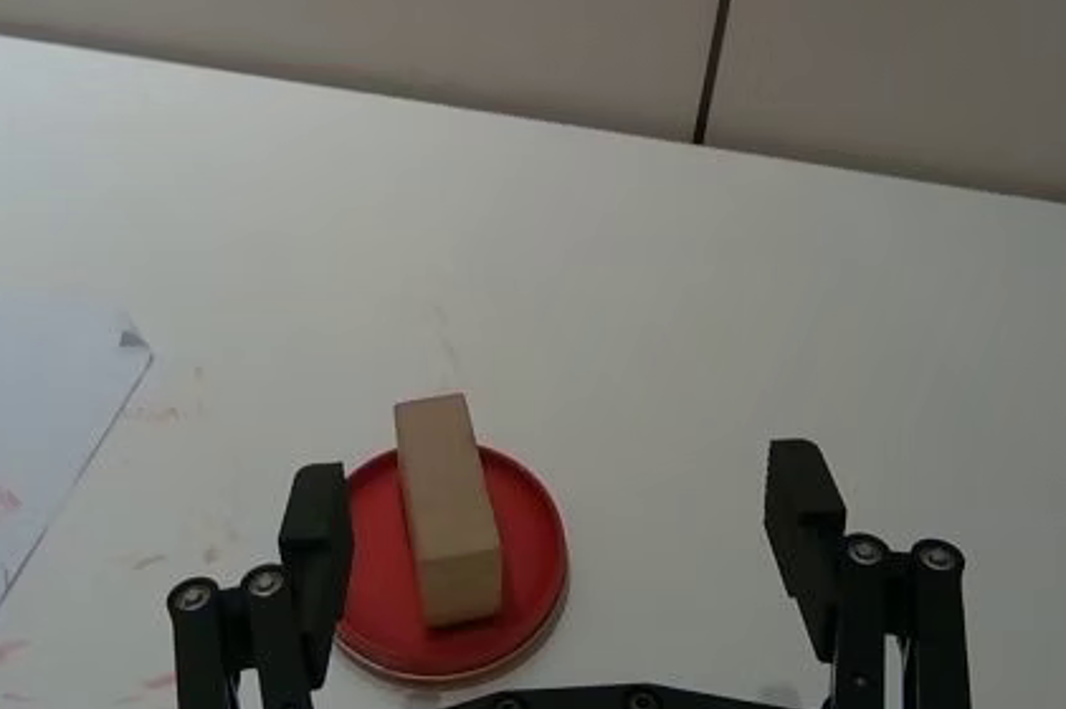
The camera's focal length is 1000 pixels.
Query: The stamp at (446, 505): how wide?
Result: 1.9 cm
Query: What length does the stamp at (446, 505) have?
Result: 5.3 cm
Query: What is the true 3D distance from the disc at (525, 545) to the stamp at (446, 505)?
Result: 4.2 cm
